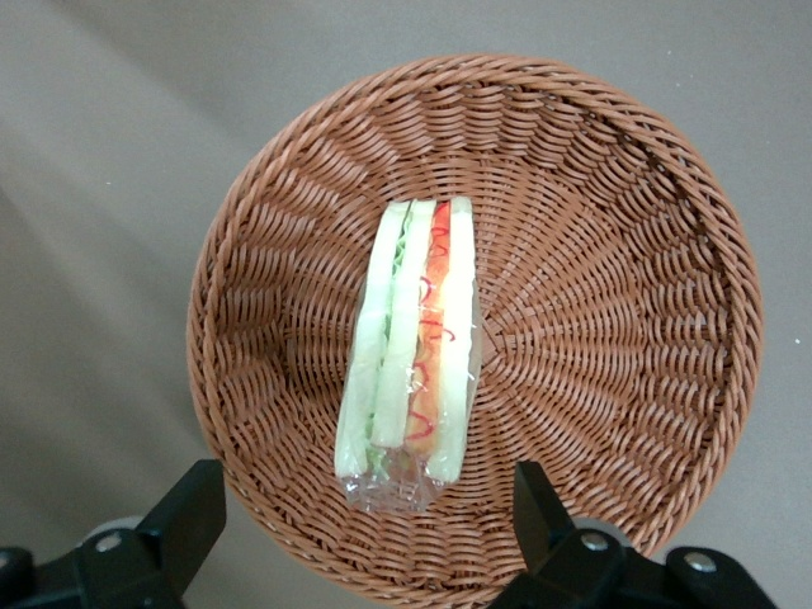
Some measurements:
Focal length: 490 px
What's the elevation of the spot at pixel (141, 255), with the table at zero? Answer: Approximately 0.0 inches.
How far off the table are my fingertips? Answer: Approximately 5.8 inches.
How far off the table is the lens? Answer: Approximately 11.9 inches.
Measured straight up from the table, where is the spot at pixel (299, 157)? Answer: Approximately 2.0 inches.
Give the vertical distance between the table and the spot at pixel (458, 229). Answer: Approximately 2.0 inches.
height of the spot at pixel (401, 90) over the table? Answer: Approximately 2.2 inches.
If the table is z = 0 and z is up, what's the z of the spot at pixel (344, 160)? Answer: Approximately 1.2 inches.
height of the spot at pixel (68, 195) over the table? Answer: Approximately 0.0 inches.
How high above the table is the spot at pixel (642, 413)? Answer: Approximately 0.8 inches.
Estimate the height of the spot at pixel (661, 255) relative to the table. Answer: Approximately 1.1 inches.
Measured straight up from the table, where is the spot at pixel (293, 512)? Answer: Approximately 1.9 inches.
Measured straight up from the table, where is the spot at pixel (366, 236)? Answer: Approximately 0.6 inches.
